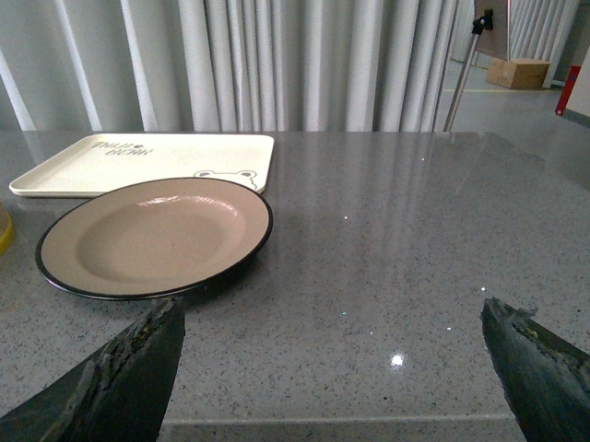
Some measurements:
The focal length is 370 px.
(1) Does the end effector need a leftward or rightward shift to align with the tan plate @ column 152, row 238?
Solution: Left
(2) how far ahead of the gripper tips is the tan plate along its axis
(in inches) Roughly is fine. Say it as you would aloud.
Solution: Ten inches
